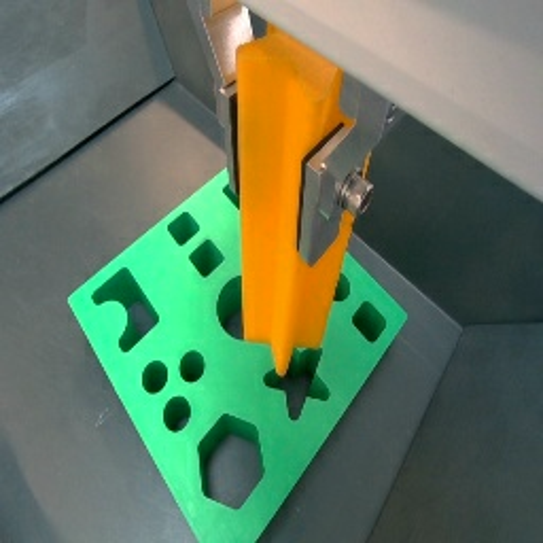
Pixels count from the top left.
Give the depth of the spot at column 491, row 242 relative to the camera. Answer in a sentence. The spot at column 491, row 242 has a depth from the camera of 0.313 metres.
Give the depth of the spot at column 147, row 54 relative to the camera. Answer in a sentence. The spot at column 147, row 54 has a depth from the camera of 0.501 metres.
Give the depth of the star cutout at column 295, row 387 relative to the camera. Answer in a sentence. The star cutout at column 295, row 387 has a depth from the camera of 0.323 metres.
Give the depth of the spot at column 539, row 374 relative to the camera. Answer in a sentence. The spot at column 539, row 374 has a depth from the camera of 0.276 metres.
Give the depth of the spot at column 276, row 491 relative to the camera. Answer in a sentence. The spot at column 276, row 491 has a depth from the camera of 0.245 metres.
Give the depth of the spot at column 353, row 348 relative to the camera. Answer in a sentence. The spot at column 353, row 348 has a depth from the camera of 0.295 metres.
